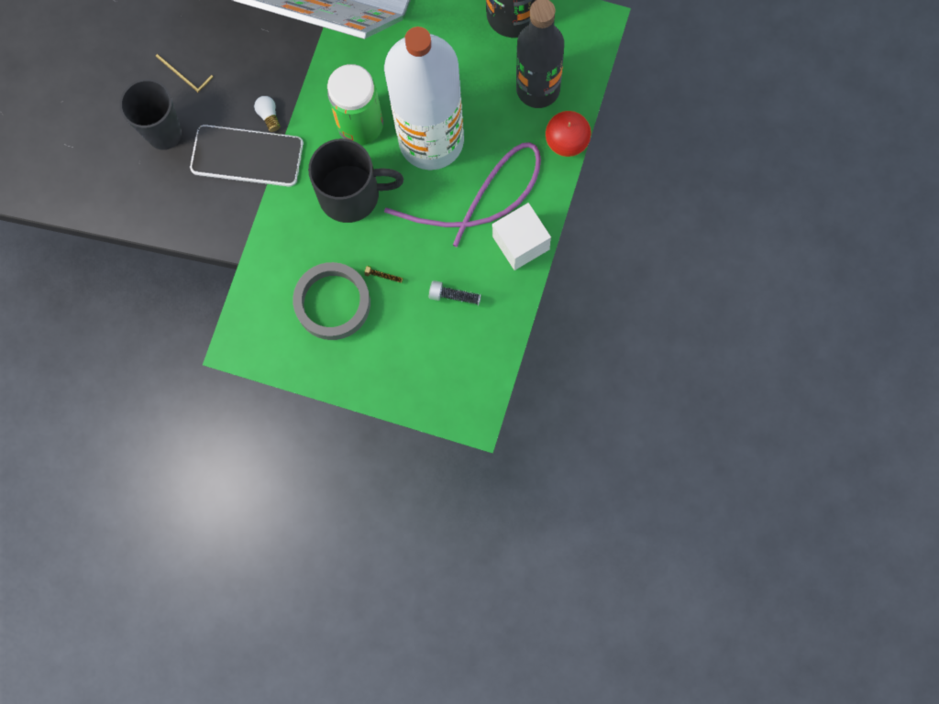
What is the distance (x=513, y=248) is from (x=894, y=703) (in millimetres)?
1092

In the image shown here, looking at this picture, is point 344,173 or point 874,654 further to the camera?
point 874,654

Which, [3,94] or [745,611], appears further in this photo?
[745,611]

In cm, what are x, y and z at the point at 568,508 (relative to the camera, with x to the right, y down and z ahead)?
(16.8, 26.6, 247.5)

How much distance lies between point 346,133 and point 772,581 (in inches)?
42.61

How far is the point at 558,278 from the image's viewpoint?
8.418 ft

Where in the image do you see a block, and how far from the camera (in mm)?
(521,236), 1868 mm

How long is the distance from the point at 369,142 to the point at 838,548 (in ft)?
3.583

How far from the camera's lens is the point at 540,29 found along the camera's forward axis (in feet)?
5.792

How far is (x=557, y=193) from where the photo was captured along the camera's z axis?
193.7 cm

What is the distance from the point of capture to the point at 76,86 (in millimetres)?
1990

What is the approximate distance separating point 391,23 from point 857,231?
1045 mm

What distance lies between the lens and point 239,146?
1954 mm

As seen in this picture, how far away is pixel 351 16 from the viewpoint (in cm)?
187.2

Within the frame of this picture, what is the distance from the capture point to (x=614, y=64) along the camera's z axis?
265.4cm

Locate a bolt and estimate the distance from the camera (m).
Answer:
(381, 274), 1.909 m

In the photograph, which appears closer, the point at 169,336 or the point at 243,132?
the point at 243,132

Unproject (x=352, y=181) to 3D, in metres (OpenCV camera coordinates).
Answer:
(-0.156, -0.228, 1.944)

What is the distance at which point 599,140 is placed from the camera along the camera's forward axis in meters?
2.621
